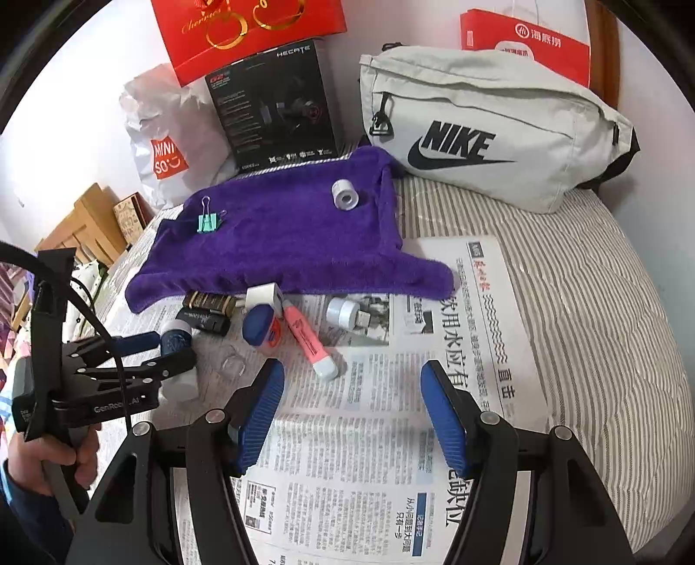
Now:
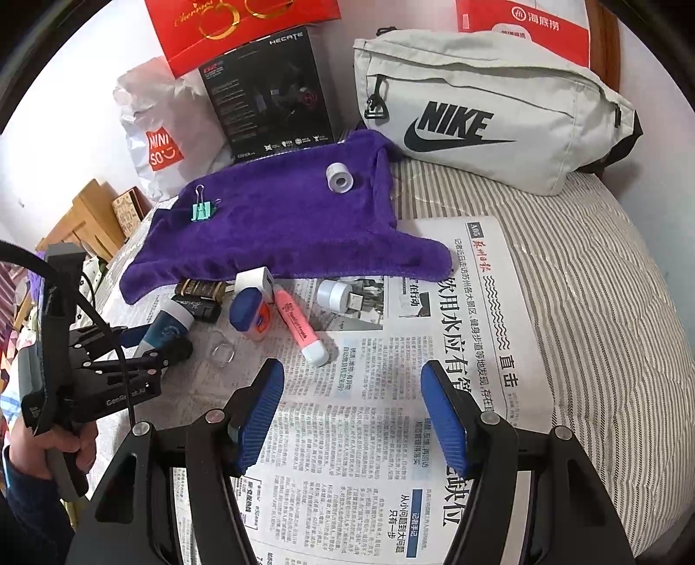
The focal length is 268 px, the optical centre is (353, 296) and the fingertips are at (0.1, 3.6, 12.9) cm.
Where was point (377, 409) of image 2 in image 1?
[385, 420]
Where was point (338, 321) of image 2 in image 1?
[346, 337]
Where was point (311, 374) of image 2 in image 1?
[321, 388]
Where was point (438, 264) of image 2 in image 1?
[441, 284]
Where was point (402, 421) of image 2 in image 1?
[407, 431]
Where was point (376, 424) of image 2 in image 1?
[384, 434]
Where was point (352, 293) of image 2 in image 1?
[360, 311]
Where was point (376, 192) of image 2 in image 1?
[381, 211]
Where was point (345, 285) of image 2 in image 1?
[354, 303]
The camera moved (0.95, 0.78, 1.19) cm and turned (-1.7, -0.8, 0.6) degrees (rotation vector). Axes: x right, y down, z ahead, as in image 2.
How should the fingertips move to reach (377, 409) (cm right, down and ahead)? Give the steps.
Match in image 1: (385, 420)
Lens distortion: small
Corrected for the turn = (385, 420) rotated by (1.7, 0.8, -0.6) degrees = (390, 410)
Disparity in x = 390 - 377 = 13 px
Pixels from centre = 390 - 353 = 37 px
Depth = (focal length * move right - pixels from centre * move ahead) / disparity = (268 * 0.95 - 37 * 1.19) / 13 = (254.6 - 44.03) / 13 = 210.57 / 13 = 16.2 cm
Right of the camera ~ 1.6 cm
Down from the camera ~ 7.3 cm
Offset = (right, down, depth) - fingertips = (1.6, 7.3, 16.2) - (0.1, 3.6, 12.9) = (1.5, 3.7, 3.3) cm
Would the fingertips close on that exact spot? no
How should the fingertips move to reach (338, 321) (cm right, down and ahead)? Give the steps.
Match in image 1: (346, 337)
Lens distortion: small
Corrected for the turn = (346, 337) rotated by (1.7, 0.8, -0.6) degrees = (350, 329)
Disparity in x = 350 - 338 = 12 px
Pixels from centre = 350 - 353 = -3 px
Depth = (focal length * move right - pixels from centre * move ahead) / disparity = (268 * 0.95 - (-3) * 1.19) / 12 = (254.6 - (-3.57)) / 12 = 258.17 / 12 = 21.5 cm
Right of the camera = (x - centre x) * depth / focal length = (338 - 353) * 21.5 / 268 = -1.2 cm
Down from the camera = (y - centre y) * depth / focal length = (321 - 296) * 21.5 / 268 = 2.0 cm
Offset = (right, down, depth) - fingertips = (-1.2, 2.0, 21.5) - (0.1, 3.6, 12.9) = (-1.3, -1.6, 8.6) cm
Would the fingertips close on that exact spot? no
